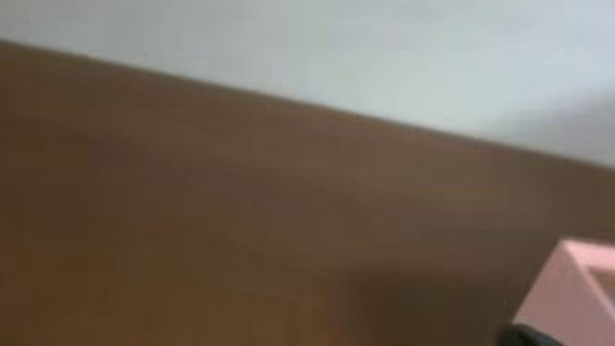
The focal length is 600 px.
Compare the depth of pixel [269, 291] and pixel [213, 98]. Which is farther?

pixel [213, 98]

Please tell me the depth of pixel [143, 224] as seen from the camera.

40.4 centimetres

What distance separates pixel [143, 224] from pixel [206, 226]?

4.4 centimetres

